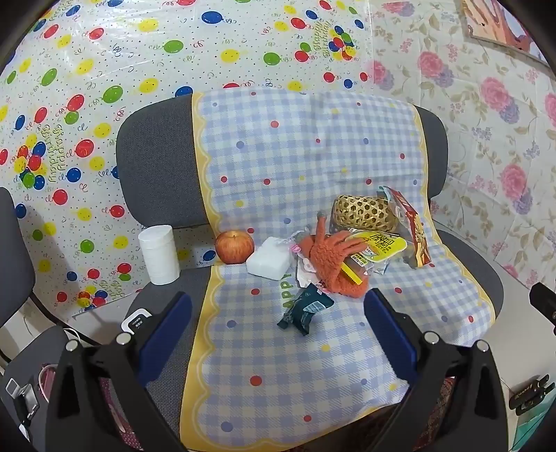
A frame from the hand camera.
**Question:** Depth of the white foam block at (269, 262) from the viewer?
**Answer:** The range from the camera to the white foam block at (269, 262) is 38.6 cm.

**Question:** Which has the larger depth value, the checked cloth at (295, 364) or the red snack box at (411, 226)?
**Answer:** For the checked cloth at (295, 364) versus the red snack box at (411, 226), the deeper object is the red snack box.

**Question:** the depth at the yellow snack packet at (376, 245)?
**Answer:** Looking through the camera, the yellow snack packet at (376, 245) is about 36.6 cm away.

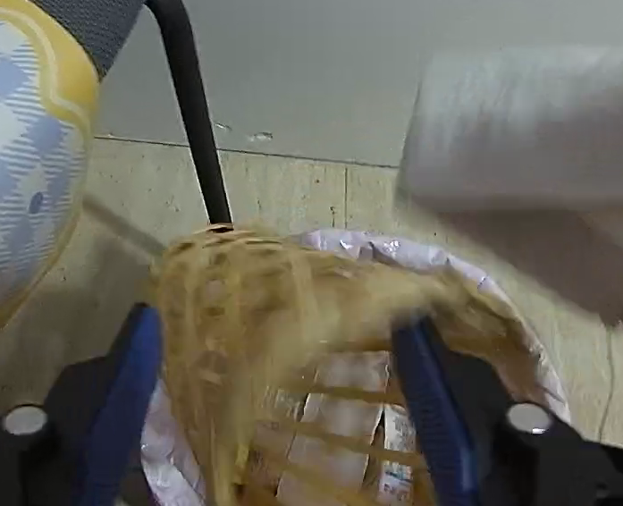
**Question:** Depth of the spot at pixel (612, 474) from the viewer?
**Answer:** The range from the camera to the spot at pixel (612, 474) is 7.2 cm.

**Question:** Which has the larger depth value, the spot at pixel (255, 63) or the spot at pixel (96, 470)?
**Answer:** For the spot at pixel (255, 63) versus the spot at pixel (96, 470), the deeper object is the spot at pixel (255, 63).

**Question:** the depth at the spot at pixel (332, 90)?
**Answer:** Looking through the camera, the spot at pixel (332, 90) is about 67.6 cm away.

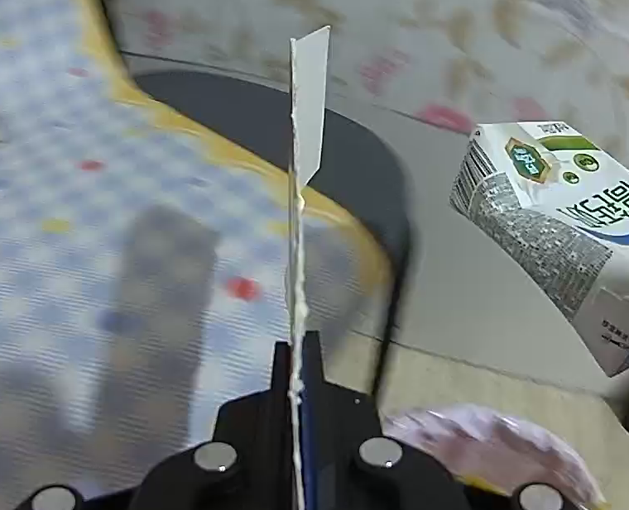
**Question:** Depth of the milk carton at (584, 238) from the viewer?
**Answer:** The range from the camera to the milk carton at (584, 238) is 15.1 cm.

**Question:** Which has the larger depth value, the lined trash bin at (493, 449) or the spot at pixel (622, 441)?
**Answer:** For the lined trash bin at (493, 449) versus the spot at pixel (622, 441), the deeper object is the spot at pixel (622, 441).

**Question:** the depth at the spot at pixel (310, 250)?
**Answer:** Looking through the camera, the spot at pixel (310, 250) is about 30.4 cm away.

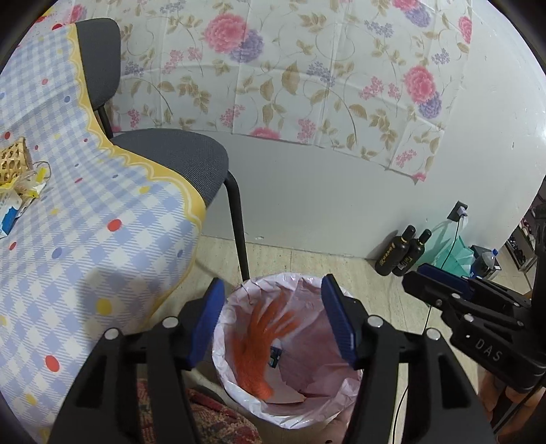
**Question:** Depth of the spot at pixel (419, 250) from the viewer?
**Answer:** The range from the camera to the spot at pixel (419, 250) is 66.1 cm.

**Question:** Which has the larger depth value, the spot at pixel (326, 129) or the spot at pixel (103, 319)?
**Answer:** For the spot at pixel (326, 129) versus the spot at pixel (103, 319), the deeper object is the spot at pixel (326, 129).

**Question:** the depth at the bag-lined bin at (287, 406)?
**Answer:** Looking through the camera, the bag-lined bin at (287, 406) is about 29.5 cm away.

